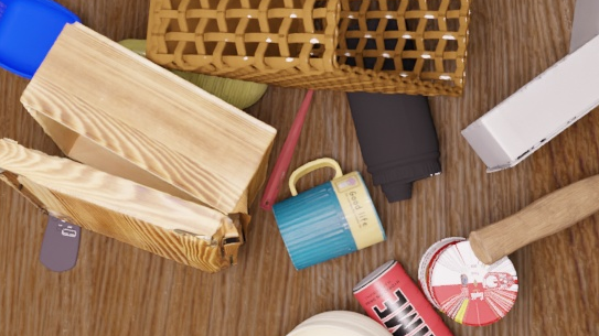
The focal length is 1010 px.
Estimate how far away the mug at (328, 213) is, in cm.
114.0
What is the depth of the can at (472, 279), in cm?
108.8
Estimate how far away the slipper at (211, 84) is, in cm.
118.3
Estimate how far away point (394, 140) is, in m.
1.095
